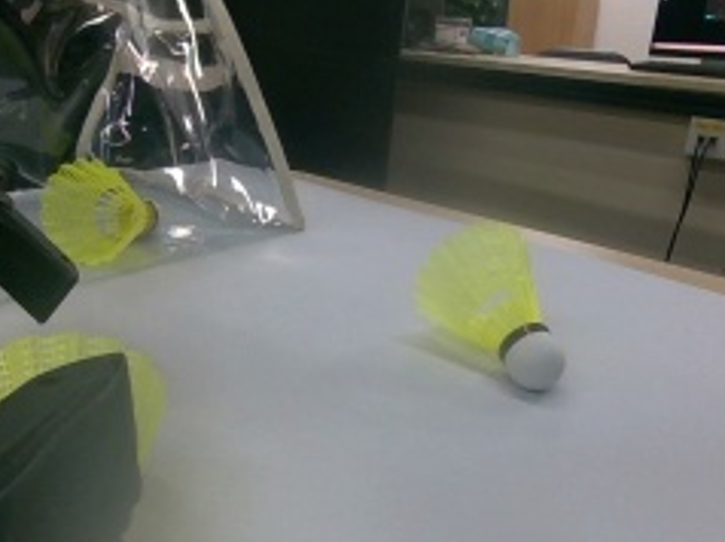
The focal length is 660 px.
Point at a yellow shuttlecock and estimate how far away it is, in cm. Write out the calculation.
Position in the image: (95, 214)
Opposite edges: (51, 176), (125, 244)
Size in the image = sqrt((125 - 51)^2 + (244 - 176)^2) = 100 px
Real size: about 5.9 cm
Distance from the camera = focal length * real size / size in the image = 660 * 5.9 / 100 = 38.9 cm
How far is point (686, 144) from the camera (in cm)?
129.1
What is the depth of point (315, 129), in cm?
121.0
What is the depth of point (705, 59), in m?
1.52
